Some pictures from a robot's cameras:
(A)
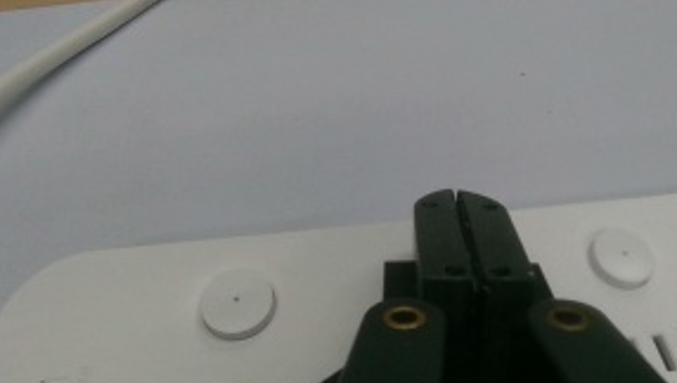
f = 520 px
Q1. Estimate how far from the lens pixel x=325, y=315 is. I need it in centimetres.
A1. 10.4 cm

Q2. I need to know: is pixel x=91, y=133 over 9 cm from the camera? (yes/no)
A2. Yes

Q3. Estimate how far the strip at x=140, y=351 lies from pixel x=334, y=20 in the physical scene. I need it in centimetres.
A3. 15.7 cm

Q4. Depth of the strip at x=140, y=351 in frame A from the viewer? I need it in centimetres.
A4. 10.1 cm

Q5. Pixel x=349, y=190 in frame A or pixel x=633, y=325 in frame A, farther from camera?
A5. Pixel x=349, y=190 in frame A

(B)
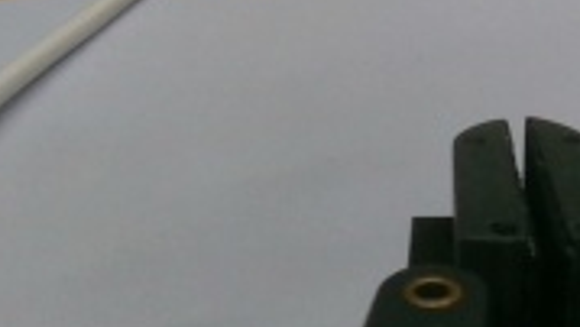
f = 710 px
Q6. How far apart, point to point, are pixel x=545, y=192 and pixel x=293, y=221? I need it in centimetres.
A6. 10.2 cm

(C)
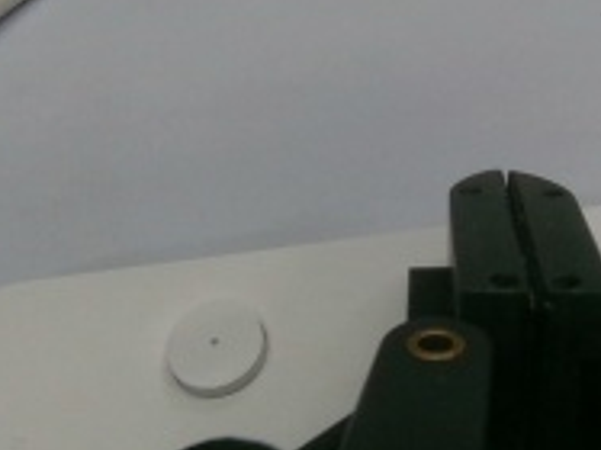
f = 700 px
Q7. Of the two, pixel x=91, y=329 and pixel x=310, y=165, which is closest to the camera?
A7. Pixel x=91, y=329

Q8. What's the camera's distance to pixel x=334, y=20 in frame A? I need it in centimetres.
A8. 21.6 cm

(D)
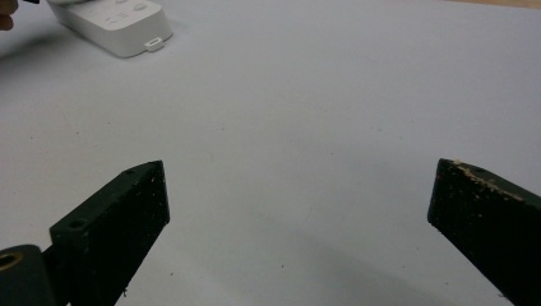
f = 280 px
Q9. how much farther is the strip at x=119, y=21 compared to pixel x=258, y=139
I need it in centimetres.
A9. 8.8 cm

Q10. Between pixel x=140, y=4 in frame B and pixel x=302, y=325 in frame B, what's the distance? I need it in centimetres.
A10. 12.2 cm

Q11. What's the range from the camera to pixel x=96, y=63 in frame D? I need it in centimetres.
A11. 29.8 cm

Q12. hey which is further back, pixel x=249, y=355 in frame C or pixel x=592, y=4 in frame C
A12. Pixel x=592, y=4 in frame C

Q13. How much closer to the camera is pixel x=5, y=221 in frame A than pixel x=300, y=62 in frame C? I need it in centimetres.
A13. 2.7 cm

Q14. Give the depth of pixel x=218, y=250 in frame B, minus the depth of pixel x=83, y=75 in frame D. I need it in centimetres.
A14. -10.6 cm

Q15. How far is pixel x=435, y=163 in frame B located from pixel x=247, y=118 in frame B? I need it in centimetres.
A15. 5.3 cm

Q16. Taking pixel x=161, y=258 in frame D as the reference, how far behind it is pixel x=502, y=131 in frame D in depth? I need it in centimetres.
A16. 3.6 cm

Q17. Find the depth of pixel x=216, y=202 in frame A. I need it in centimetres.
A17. 16.1 cm

